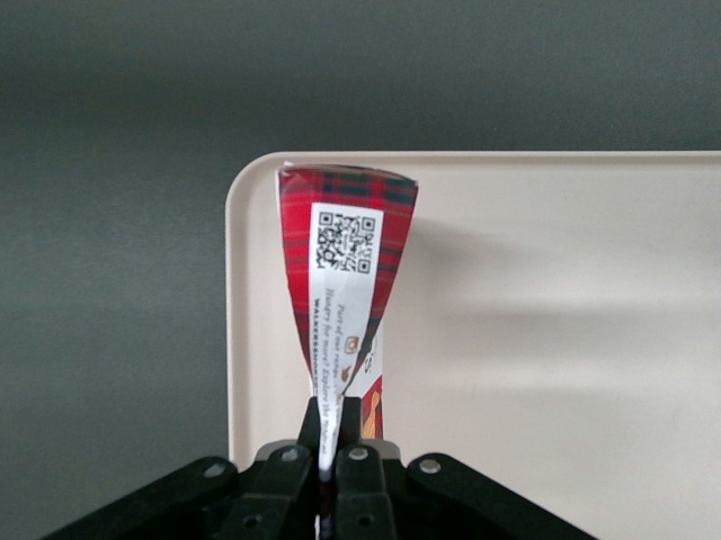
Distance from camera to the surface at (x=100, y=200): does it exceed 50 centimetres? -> No
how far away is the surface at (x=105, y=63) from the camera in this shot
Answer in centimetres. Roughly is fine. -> About 27 centimetres
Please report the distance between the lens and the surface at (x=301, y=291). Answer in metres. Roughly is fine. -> About 0.12 metres
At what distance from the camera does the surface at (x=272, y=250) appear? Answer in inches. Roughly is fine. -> About 11 inches
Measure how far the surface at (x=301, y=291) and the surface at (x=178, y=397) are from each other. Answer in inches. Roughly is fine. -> About 8 inches
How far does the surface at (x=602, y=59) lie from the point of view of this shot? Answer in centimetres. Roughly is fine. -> About 27 centimetres
